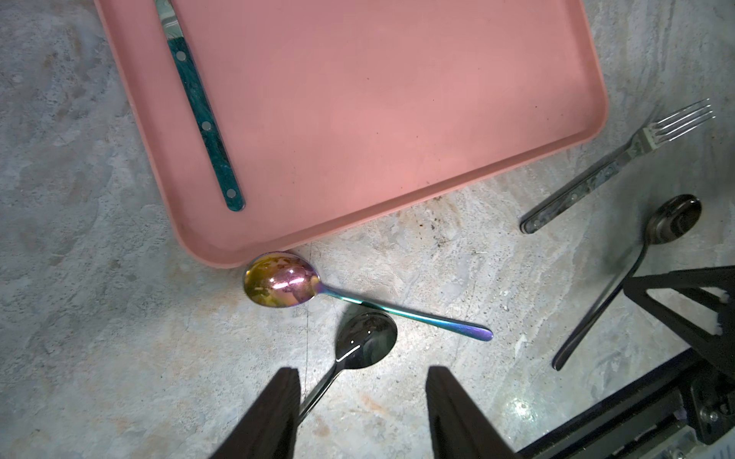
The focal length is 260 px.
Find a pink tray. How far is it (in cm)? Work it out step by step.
Position in the image: (377, 98)
Opposite edges: (141, 134), (595, 134)
Size in the image = 595 - 141 = 454 px
True size ≈ 37.9 cm
Distance = focal length × true size / size in the image = 260 × 37.9 / 454 = 21.7 cm
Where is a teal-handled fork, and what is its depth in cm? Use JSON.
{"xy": [203, 115], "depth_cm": 18.3}
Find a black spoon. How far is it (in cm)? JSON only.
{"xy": [366, 340], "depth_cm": 19.0}
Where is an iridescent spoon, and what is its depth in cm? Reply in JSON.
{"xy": [281, 284], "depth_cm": 17.5}
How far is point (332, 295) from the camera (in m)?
0.20
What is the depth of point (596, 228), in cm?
25.1
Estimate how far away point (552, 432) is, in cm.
23.8
